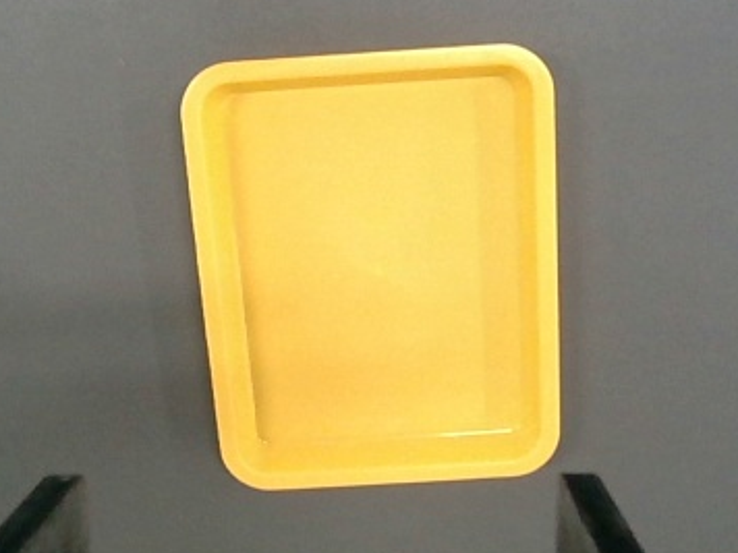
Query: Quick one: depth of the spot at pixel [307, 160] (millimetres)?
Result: 602 millimetres
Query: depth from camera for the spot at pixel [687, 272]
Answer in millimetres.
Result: 627 millimetres
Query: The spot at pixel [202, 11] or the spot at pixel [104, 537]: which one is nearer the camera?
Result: The spot at pixel [202, 11]
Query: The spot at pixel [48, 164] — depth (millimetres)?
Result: 608 millimetres
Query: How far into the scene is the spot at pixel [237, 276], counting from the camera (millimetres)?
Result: 621 millimetres
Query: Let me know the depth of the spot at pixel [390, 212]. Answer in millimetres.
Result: 613 millimetres
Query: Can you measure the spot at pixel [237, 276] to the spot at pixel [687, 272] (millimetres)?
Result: 350 millimetres
